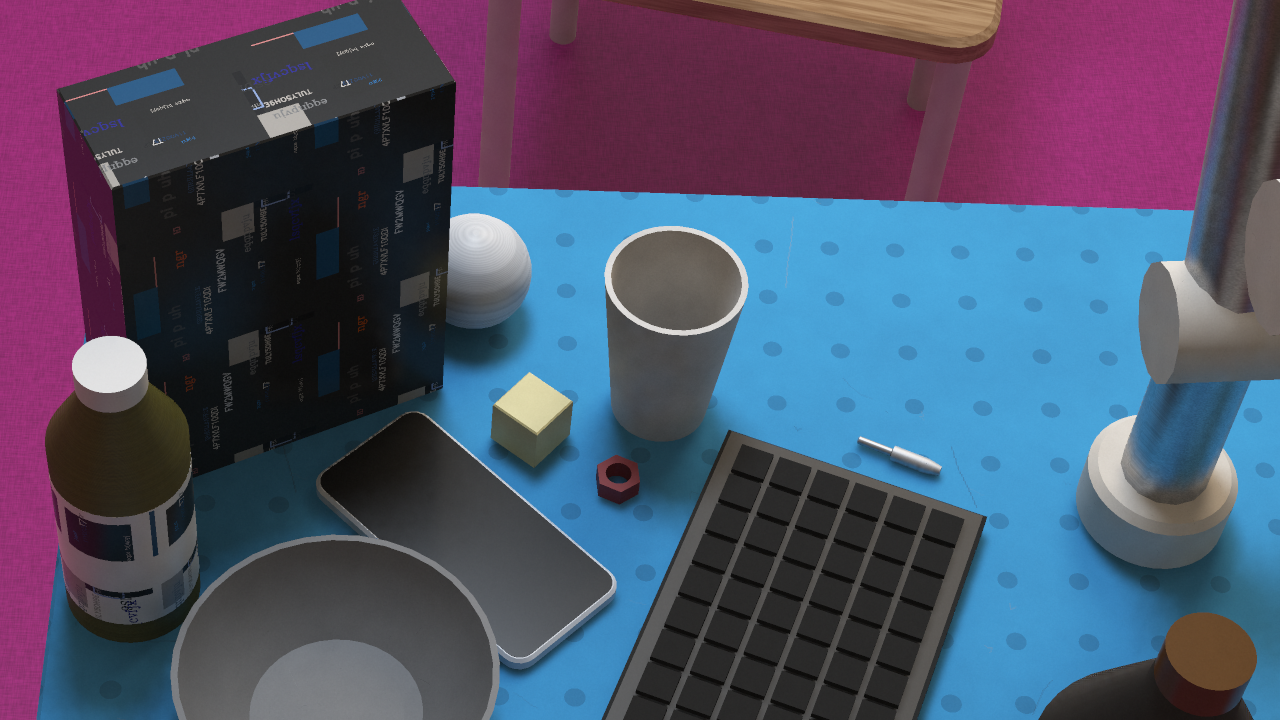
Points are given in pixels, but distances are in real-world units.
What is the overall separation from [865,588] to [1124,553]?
5.10 inches

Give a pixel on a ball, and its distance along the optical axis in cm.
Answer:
[485, 271], 129.0 cm

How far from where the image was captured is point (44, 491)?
238.8 cm

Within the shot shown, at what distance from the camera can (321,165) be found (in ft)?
3.738

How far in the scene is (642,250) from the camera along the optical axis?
49.66 inches

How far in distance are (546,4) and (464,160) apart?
24.5 centimetres

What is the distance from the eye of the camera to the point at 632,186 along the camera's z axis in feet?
8.799

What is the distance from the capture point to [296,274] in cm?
118.5

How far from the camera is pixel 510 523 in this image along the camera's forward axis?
1248 millimetres

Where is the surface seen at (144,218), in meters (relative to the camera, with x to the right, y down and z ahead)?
(-0.205, -0.059, 1.109)

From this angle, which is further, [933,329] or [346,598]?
[933,329]

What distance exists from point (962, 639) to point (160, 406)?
0.385 metres

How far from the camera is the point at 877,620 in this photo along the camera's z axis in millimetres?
1221

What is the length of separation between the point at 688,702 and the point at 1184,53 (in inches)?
72.54

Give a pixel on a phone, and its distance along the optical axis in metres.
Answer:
[470,533], 1.243 metres

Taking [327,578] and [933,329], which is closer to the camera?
[327,578]

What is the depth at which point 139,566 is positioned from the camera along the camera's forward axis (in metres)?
1.156

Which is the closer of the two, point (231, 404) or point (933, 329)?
point (231, 404)

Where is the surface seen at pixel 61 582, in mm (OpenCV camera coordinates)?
(-262, 101, 1217)
